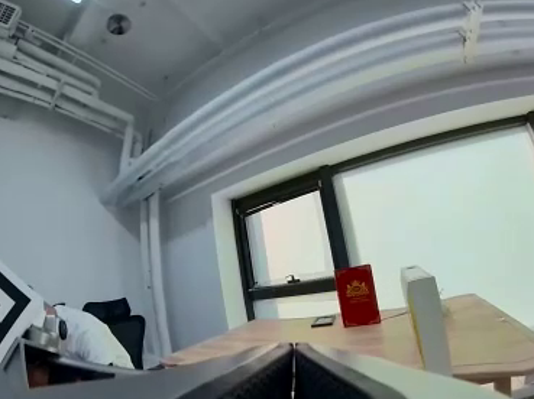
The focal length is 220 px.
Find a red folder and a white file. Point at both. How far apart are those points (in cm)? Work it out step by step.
Red folder: at (359, 297), depth ≈ 95.4 cm
White file: at (426, 320), depth ≈ 40.3 cm
Offset in the image plane ≈ 11.2 cm
Depth offset = 95.4 − 40.3 = 55.1 cm
Straight-line distance = √(offset in the image plane² + depth offset²) = √(11.2² + 55.1²) = 56.2 cm
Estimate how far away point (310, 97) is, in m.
1.176
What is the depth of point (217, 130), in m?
1.362
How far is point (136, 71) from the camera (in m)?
1.756
